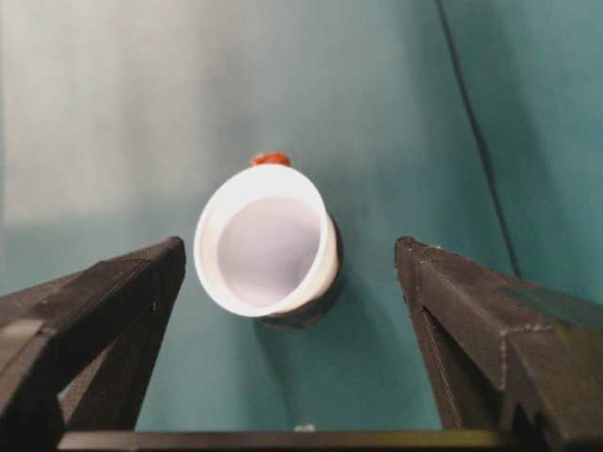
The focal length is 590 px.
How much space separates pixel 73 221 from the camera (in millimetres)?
414

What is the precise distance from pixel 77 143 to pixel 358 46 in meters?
0.221

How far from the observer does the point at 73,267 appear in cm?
40.3

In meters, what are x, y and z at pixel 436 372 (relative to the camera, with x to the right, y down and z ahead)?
(0.022, 0.022, 0.107)

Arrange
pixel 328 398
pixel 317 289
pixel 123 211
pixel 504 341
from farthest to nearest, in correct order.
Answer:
pixel 123 211, pixel 328 398, pixel 317 289, pixel 504 341

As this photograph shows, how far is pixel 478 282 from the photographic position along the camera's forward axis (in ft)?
0.287

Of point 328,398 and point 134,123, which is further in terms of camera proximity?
point 134,123

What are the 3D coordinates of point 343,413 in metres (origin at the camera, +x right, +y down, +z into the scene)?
(0.018, 0.098, 0.359)

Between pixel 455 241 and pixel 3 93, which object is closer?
pixel 455 241

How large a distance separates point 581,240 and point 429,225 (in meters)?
0.100

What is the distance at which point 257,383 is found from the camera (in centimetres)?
36.8

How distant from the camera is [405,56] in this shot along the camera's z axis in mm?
434

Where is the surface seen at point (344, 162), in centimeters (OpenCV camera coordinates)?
(2.1, -6.3, 41.1)

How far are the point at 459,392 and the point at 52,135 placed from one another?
418 millimetres

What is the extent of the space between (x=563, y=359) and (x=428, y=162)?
0.355 m

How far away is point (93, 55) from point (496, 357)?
0.462 m

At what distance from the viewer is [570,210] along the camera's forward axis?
390mm

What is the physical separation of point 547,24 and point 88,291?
17.48 inches

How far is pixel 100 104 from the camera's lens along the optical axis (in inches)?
17.40

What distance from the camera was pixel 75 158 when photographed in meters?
0.429

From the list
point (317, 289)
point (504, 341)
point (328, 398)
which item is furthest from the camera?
point (328, 398)

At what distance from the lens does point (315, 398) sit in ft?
1.190
